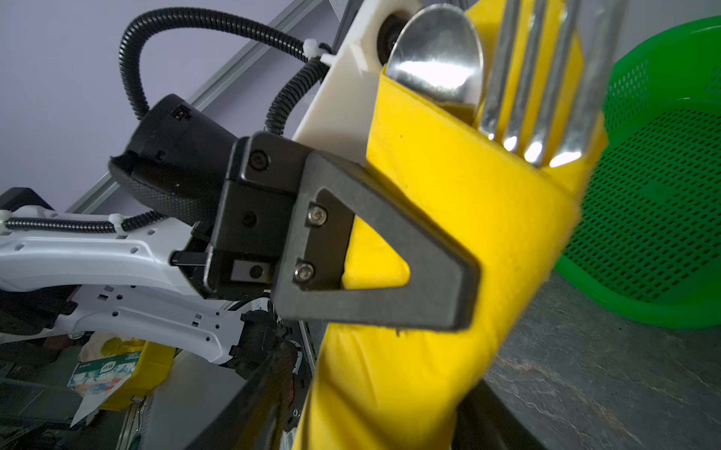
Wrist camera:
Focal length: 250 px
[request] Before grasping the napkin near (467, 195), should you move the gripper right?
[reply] yes
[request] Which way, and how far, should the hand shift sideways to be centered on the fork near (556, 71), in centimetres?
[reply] right by 3.9
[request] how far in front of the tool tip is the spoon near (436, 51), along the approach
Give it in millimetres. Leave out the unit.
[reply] 24
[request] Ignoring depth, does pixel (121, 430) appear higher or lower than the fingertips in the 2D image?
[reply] lower
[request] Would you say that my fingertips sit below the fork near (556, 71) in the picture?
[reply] yes
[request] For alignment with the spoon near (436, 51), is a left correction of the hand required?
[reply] no
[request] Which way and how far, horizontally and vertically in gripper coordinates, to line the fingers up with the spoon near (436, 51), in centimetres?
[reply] right by 2.2, up by 9.5
